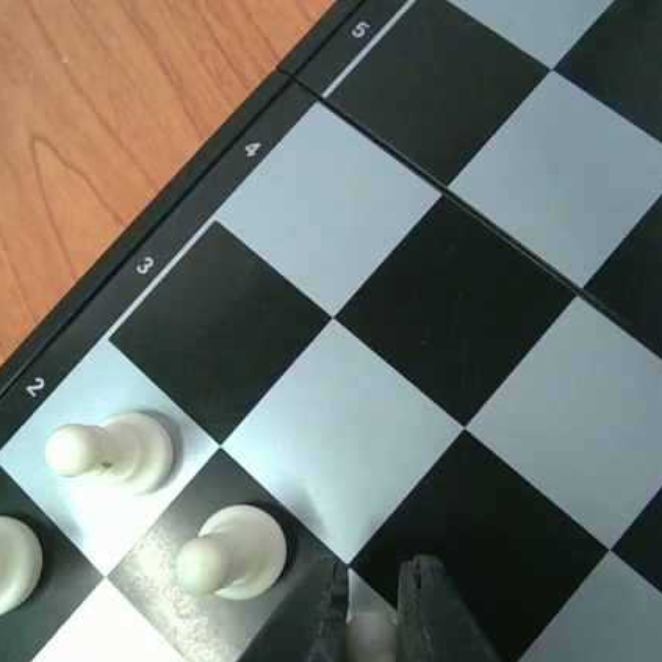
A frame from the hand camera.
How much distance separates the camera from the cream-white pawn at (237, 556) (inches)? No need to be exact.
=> 4in or so.
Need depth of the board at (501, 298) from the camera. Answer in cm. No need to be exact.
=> 11cm, roughly.
